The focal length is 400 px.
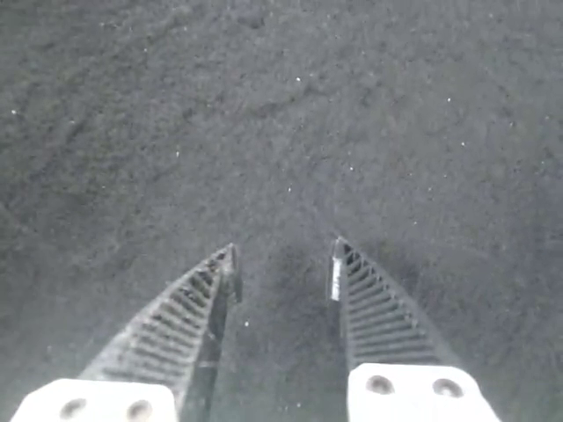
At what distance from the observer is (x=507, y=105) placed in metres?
0.16

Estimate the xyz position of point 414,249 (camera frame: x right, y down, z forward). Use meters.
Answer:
(0.051, 0.016, 0.148)

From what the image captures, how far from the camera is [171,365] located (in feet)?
0.28

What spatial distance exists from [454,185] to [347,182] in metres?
0.04

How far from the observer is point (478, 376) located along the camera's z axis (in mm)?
144

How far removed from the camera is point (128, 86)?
0.15 m

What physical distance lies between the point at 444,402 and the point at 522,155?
11.8 centimetres

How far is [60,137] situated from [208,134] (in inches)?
2.12

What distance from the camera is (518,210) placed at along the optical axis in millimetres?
152

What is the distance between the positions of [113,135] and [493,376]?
0.538 ft

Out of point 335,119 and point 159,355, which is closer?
point 159,355

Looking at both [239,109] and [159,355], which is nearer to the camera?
[159,355]

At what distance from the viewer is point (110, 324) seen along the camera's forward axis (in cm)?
14.1

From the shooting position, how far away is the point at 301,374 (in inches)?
5.60

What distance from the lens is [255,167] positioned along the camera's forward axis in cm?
14.9

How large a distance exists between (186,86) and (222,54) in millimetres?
18

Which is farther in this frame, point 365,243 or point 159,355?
point 365,243

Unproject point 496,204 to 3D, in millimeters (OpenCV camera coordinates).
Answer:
(83, 0, 152)

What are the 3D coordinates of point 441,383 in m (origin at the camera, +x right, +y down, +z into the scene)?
(0.032, 0.035, 0.077)

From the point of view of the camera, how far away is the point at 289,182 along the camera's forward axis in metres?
0.15

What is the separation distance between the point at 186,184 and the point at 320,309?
0.221ft
